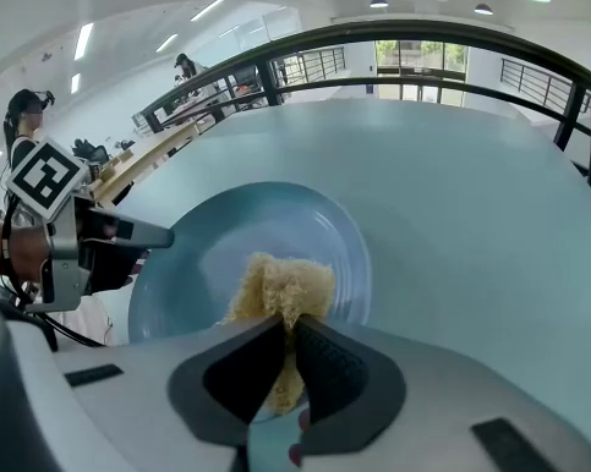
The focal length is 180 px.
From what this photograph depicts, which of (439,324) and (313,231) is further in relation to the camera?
(313,231)

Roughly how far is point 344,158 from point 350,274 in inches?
8.59

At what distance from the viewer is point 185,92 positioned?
0.978m

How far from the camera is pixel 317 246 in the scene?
0.178m

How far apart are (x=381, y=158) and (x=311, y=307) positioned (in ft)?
0.869

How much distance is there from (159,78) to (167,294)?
662.6 centimetres

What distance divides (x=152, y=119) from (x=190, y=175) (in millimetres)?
1751

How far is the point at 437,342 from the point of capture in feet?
0.360

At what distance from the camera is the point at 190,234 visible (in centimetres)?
22.0

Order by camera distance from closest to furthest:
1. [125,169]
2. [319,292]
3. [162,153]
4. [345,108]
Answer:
1. [319,292]
2. [345,108]
3. [125,169]
4. [162,153]

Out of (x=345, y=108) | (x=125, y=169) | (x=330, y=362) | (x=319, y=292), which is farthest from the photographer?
(x=125, y=169)

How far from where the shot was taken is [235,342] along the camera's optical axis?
6.9cm

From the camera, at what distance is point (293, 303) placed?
0.104 m

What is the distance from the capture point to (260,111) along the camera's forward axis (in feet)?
2.093

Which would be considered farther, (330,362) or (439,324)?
(439,324)

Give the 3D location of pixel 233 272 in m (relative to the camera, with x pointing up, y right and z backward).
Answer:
(-0.039, -0.067, -0.189)

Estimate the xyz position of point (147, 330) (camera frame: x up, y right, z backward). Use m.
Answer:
(-0.105, -0.155, -0.151)

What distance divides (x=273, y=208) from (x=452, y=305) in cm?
20.7

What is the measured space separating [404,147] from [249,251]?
0.310 m

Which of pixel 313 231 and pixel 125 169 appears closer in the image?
pixel 313 231

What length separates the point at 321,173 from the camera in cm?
26.9

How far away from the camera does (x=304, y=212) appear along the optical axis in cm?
19.9

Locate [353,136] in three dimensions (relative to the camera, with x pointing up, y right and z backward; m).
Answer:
(0.202, 0.119, -0.331)
